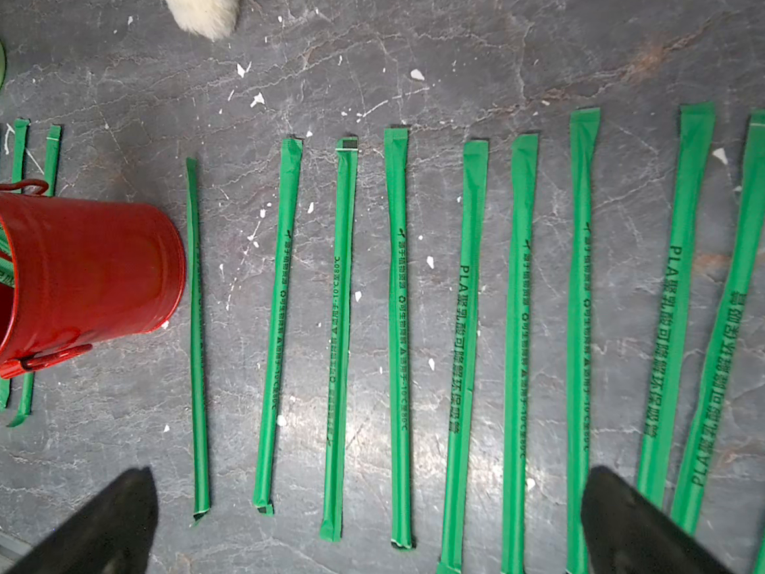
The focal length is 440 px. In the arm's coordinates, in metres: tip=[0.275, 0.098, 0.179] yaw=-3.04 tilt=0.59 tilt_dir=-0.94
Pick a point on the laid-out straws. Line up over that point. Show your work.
Laid-out straws: at (518, 320)
Where the gripper would land: (470, 344)
Offset right in the picture ≈ 0.027 m
Offset up in the picture ≈ 0.014 m
Picture right, in the arm's axes = (cos(yaw), sin(yaw)) = (cos(-3.04), sin(-3.04)) = (-0.995, -0.101)
Picture up, in the arm's axes = (-sin(yaw), cos(yaw)) = (0.101, -0.995)
Move = offset right × picture right + offset up × picture up = 0.027 × (-0.995, -0.101) + 0.014 × (0.101, -0.995) = (-0.025, -0.017) m
New position = tip + move = (0.275, 0.098) + (-0.025, -0.017) = (0.250, 0.081) m
Distance to move = √((-0.025)² + (-0.017)²) = 0.030 m
Lined up already (within 0.02 m)? 0.030 ≥ 0.02, so no
